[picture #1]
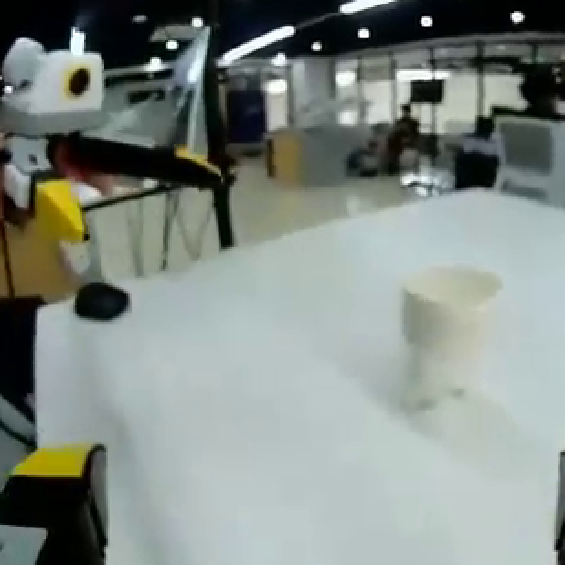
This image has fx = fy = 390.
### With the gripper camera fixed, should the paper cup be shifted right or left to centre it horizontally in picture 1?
left

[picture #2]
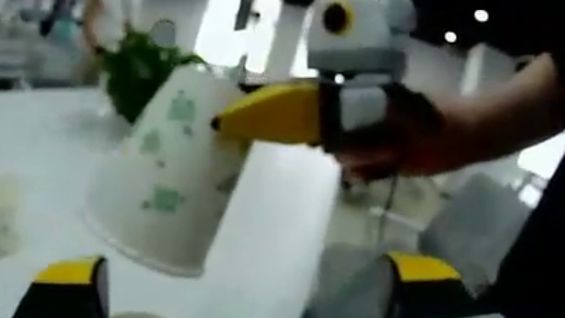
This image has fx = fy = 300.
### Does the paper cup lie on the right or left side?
left

